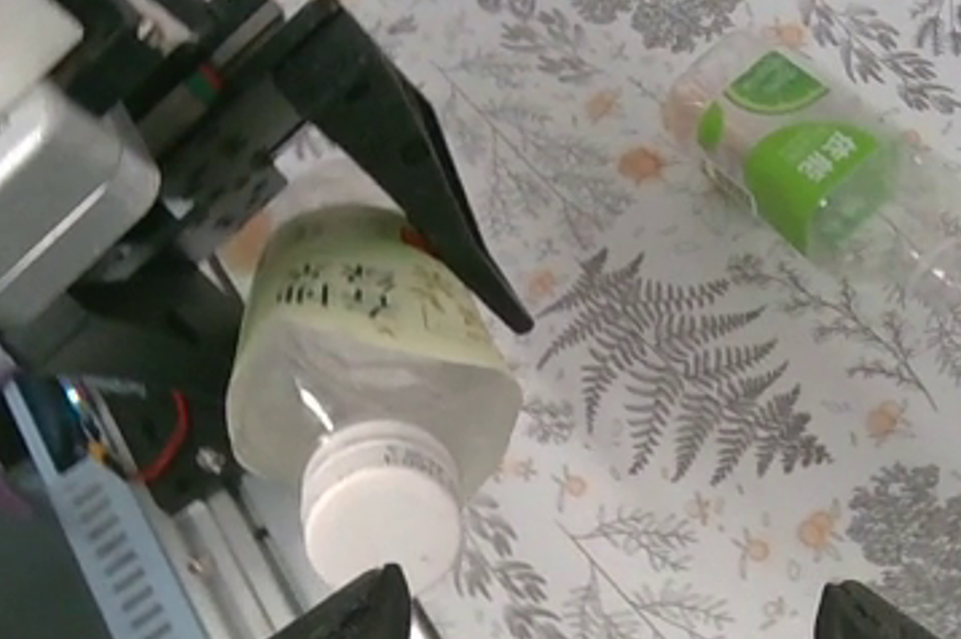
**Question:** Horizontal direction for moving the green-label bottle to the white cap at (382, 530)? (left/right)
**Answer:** Left

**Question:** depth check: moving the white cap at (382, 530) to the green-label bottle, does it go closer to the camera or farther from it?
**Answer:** Farther

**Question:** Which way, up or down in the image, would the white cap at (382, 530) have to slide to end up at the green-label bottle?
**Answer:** Up

